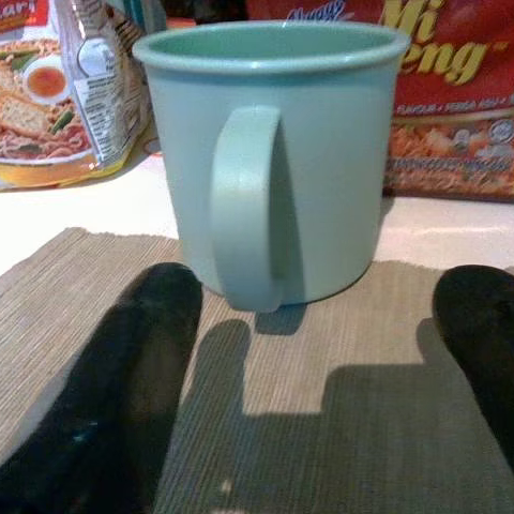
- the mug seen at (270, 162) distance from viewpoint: 9.8 cm.
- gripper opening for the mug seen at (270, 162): 6.7 cm.
